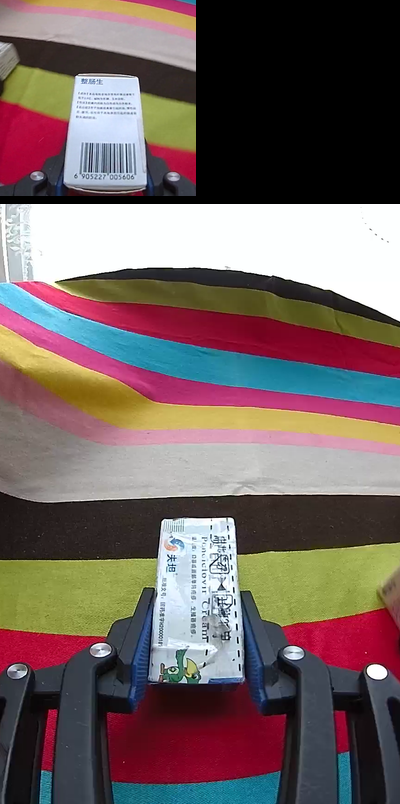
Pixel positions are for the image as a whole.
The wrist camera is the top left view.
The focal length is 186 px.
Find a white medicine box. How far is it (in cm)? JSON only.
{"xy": [106, 128], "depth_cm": 9.3}
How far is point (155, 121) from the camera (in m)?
0.13
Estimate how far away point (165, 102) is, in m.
0.14
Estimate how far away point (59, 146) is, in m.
0.12
